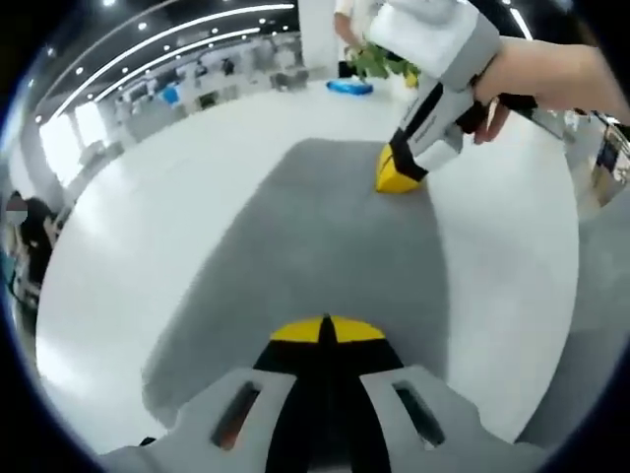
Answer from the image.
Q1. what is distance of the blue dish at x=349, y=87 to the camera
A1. 59.0 cm.

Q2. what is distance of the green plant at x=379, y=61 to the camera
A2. 43.1 cm.

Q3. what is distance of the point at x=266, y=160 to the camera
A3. 28.3 cm.

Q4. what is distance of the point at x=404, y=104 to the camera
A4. 50.5 cm.

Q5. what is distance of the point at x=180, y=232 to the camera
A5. 19.8 cm.

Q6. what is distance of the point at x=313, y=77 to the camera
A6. 278.7 cm.

